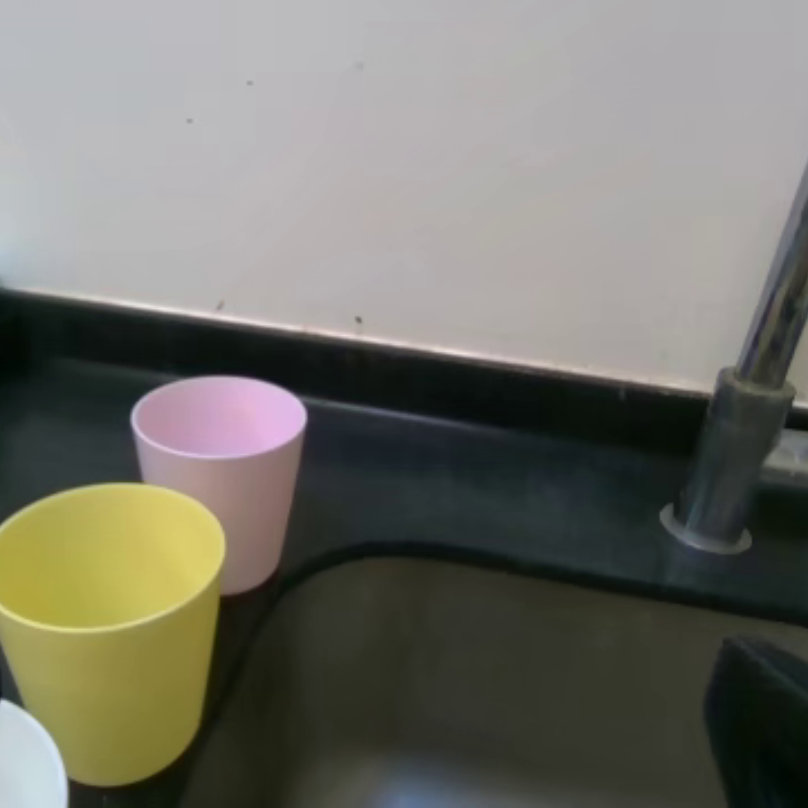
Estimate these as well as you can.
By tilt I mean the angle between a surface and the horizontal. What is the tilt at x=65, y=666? 87°
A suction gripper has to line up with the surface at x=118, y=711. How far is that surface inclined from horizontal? 86°
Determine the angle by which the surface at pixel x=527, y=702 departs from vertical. 87°
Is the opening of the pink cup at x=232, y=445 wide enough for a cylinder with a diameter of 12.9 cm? no
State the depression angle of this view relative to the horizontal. 26°
